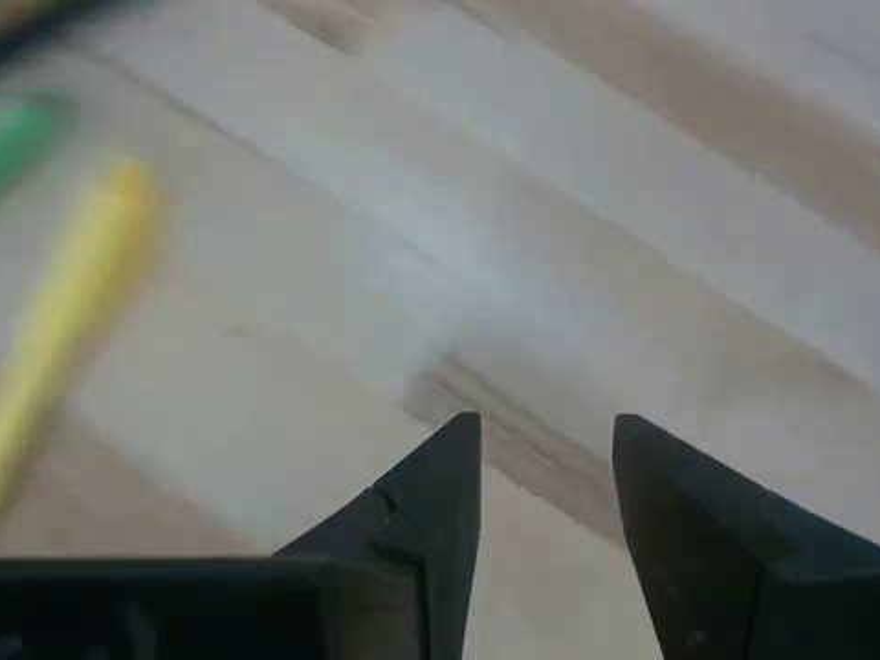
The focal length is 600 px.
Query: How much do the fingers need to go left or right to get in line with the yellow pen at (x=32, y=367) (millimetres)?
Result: left: 136
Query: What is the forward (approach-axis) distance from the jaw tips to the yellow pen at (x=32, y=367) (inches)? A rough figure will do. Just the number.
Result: 2
